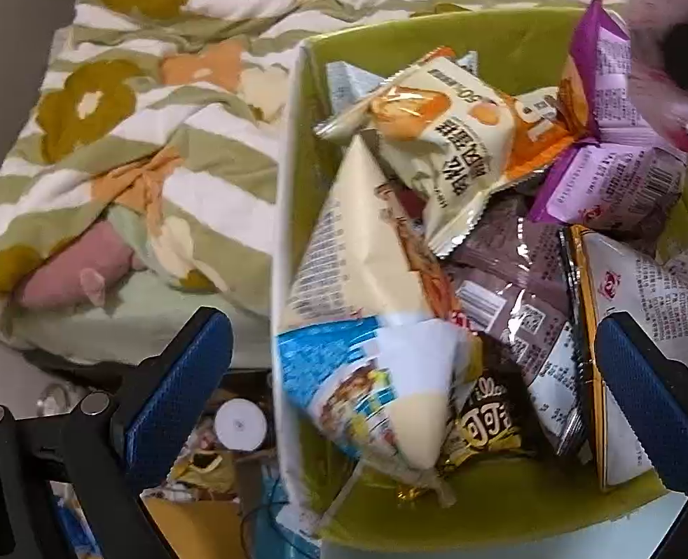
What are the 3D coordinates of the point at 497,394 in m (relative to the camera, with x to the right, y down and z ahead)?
(0.072, 0.058, 0.197)

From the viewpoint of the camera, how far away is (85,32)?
80.4 cm

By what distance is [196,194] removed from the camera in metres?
0.60

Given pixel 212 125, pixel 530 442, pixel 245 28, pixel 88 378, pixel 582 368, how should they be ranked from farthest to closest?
1. pixel 88 378
2. pixel 245 28
3. pixel 212 125
4. pixel 530 442
5. pixel 582 368

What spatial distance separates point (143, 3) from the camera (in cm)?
77.8

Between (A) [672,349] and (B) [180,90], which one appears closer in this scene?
(A) [672,349]

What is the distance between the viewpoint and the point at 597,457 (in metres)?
0.15

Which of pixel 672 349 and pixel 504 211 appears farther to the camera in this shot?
pixel 504 211

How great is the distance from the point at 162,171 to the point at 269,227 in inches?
9.54

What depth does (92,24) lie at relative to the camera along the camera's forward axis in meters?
0.80

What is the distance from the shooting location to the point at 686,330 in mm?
119

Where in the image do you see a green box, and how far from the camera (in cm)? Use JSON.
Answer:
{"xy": [488, 38], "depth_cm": 27.2}

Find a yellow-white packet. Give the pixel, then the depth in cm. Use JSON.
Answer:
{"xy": [453, 125], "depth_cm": 19.2}

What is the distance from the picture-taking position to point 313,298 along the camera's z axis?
15.0 centimetres

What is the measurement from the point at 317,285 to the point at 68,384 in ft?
3.76

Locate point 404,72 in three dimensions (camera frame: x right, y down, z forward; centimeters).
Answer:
(3.3, -11.7, 22.3)

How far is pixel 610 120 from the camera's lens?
0.539 ft

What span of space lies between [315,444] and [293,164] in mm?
141

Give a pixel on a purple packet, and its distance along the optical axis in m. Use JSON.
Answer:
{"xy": [614, 160], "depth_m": 0.165}

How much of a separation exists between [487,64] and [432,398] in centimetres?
27.7
